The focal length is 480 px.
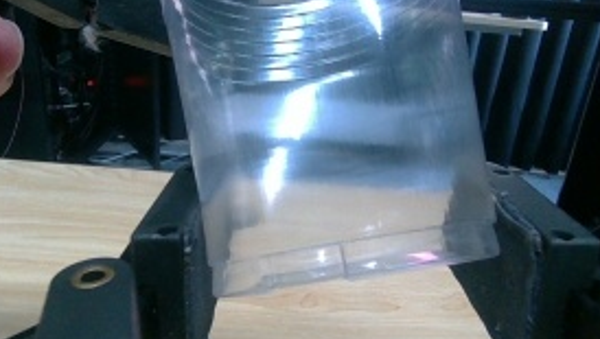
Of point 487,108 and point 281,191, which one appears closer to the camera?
point 281,191

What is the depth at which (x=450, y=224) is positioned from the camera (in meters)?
0.081

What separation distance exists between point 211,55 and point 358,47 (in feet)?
0.081

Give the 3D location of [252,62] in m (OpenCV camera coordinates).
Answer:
(-0.008, -0.018, 0.080)

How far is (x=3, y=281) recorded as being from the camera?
0.973ft

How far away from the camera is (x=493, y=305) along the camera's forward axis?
8.6 cm

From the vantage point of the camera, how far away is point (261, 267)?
7.9 cm

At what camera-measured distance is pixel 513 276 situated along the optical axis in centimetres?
7.9

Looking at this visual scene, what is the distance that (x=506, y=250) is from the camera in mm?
81

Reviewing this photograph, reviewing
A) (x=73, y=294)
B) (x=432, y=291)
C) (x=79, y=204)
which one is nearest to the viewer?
(x=73, y=294)

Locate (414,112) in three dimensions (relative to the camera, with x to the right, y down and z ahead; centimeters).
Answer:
(2.0, -1.0, 8.1)

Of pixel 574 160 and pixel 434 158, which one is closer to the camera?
pixel 434 158

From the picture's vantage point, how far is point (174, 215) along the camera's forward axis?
0.254ft

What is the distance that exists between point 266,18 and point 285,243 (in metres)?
0.038

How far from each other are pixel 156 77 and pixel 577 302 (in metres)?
1.615

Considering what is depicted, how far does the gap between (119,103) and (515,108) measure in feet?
5.628

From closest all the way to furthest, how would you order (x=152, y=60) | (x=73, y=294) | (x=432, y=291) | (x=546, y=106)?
(x=73, y=294) < (x=432, y=291) < (x=152, y=60) < (x=546, y=106)

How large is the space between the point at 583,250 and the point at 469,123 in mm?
27

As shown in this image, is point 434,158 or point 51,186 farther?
point 51,186

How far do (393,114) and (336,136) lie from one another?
0.034ft

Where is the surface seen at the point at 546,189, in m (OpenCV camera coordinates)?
(1.069, 0.085, 2.074)

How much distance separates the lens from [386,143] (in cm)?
8.1

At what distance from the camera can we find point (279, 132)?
81 mm
